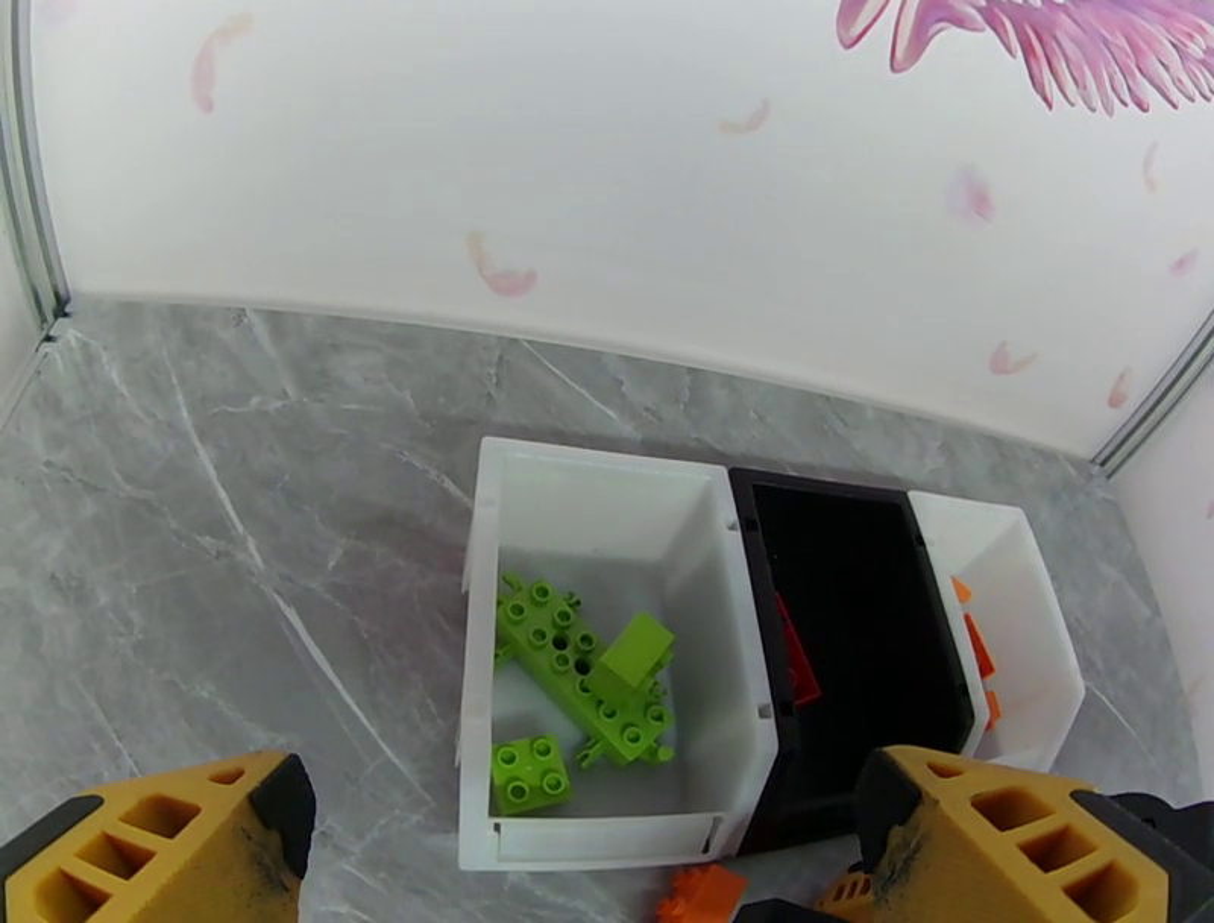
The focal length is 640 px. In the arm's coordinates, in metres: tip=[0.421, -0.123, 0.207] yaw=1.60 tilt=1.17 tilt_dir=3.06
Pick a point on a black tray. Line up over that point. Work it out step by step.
Black tray: pixel (827, 503)
Going straight down, the gripper lands at: (487, 860)
Gap right in the picture ≈ 0.164 m
Gap up in the picture ≈ 0.175 m
Picture right, in the arm's axes = (cos(yaw), sin(yaw)) = (cos(1.60), sin(1.60)) = (-0.029, 1.000)
Picture up, in the arm's axes = (-sin(yaw), cos(yaw)) = (-1.000, -0.029)
Move = gap right × picture right + gap up × picture up = 0.164 × (-0.029, 1.000) + 0.175 × (-1.000, -0.029) = (-0.180, 0.159) m
New position = tip + move = (0.421, -0.123) + (-0.180, 0.159) = (0.241, 0.036) m
Distance to move = √((-0.180)² + 0.159²) = 0.240 m
Already lined up (within 0.02 m)? 0.240 ≥ 0.02, so no
